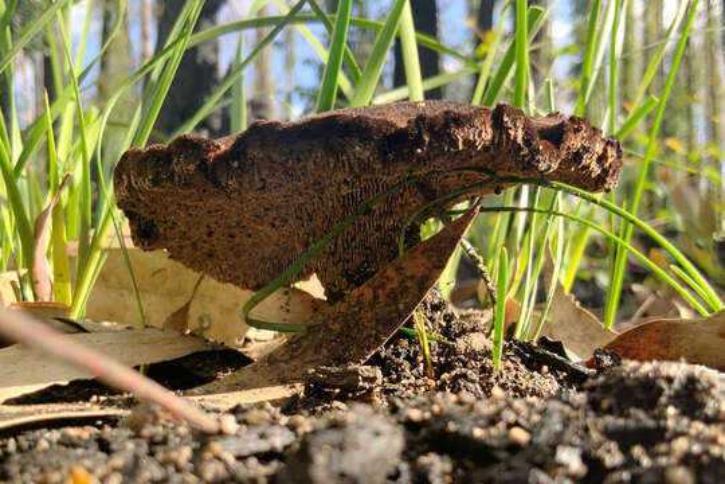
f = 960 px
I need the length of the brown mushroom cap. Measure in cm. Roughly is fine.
8
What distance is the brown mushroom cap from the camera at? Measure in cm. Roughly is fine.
15
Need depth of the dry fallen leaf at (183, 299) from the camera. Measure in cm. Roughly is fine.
21
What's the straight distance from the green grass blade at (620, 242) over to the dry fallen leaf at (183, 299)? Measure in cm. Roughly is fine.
10
